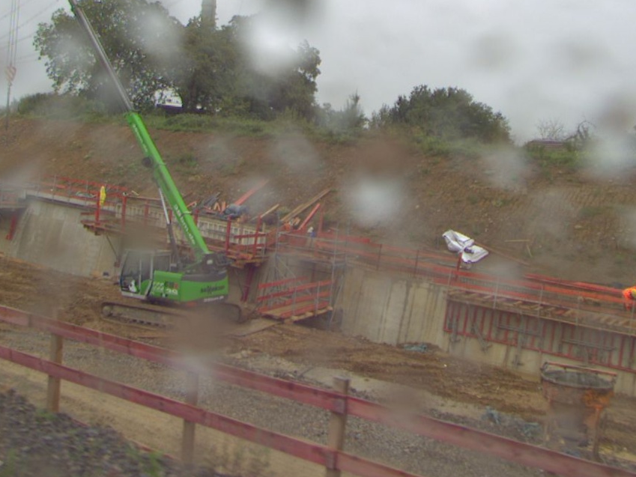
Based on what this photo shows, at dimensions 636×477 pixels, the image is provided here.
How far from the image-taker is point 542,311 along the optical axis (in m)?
28.5

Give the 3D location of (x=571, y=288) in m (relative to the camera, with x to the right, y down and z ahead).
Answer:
(10.34, 1.95, 30.58)

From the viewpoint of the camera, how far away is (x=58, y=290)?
3239 centimetres

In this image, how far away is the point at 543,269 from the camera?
31.8 meters

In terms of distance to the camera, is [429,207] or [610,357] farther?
[429,207]

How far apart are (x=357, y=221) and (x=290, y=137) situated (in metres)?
13.2

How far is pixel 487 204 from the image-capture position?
37.0m

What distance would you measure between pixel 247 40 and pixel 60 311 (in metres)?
54.2

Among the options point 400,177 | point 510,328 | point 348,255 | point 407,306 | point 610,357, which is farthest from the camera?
point 400,177

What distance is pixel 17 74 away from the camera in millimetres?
34291

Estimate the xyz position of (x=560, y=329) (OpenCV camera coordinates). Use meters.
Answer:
(9.26, 3.33, 28.72)

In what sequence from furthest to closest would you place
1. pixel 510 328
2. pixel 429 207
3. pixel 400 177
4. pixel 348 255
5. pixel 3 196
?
pixel 3 196, pixel 400 177, pixel 429 207, pixel 348 255, pixel 510 328

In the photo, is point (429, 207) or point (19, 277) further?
point (429, 207)

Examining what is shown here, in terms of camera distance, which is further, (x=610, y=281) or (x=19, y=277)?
(x=19, y=277)

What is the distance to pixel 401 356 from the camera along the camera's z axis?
25671 millimetres

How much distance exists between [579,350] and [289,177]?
21.1m

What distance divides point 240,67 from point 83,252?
33.9m

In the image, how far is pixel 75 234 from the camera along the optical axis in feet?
146

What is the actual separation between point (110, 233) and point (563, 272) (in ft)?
75.0

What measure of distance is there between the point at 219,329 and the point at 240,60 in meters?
52.9

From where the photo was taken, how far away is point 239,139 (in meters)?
51.3

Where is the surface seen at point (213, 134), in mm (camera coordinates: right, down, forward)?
(-7642, -7277, 52963)

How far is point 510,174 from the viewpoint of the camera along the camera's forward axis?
38812mm
